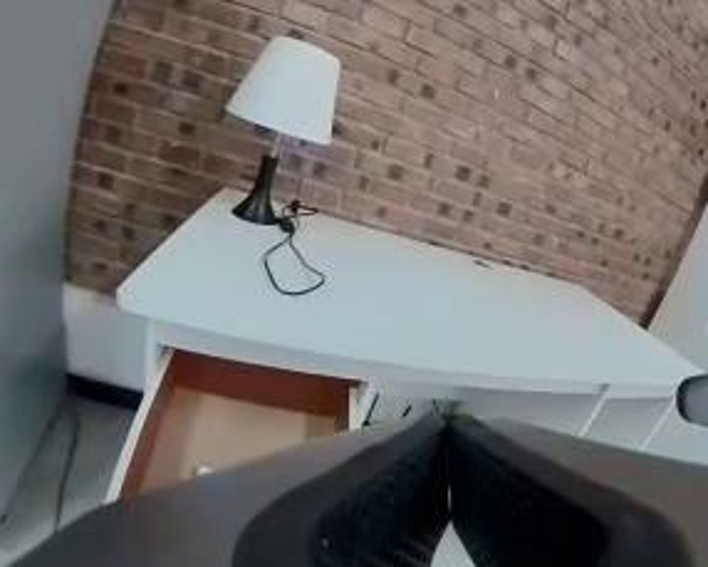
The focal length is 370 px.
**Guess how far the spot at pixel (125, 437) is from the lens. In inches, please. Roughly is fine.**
41 in from the camera.

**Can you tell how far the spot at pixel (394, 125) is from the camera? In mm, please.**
About 942 mm from the camera.

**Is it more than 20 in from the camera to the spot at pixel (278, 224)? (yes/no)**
Yes.

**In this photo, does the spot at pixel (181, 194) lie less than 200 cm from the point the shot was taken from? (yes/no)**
Yes.

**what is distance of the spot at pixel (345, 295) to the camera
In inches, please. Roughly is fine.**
24 in from the camera.

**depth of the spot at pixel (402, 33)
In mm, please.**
Approximately 837 mm.

